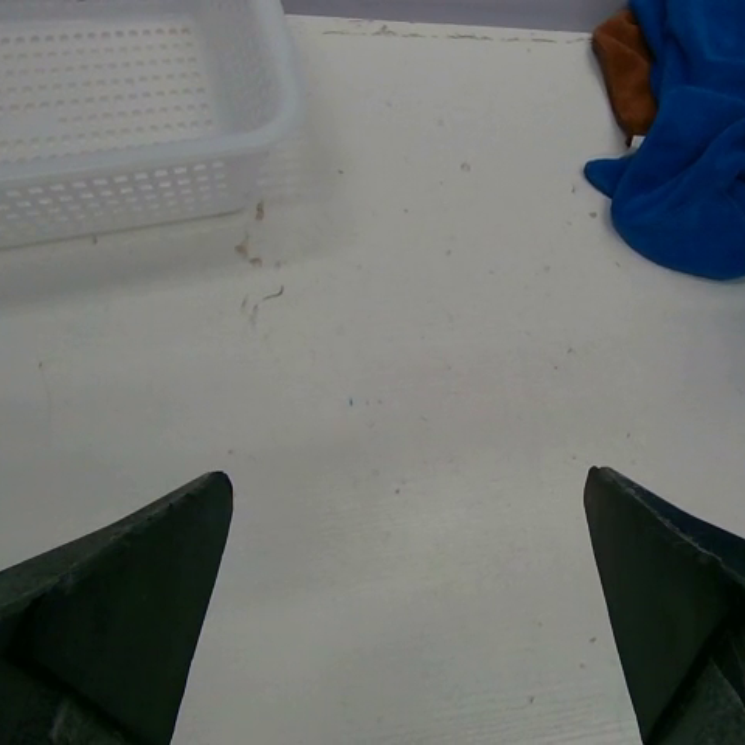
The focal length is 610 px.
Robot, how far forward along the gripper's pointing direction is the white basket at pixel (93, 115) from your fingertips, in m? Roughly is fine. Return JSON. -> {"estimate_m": 0.34}
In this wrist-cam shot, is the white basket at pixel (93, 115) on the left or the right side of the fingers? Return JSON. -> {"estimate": "left"}
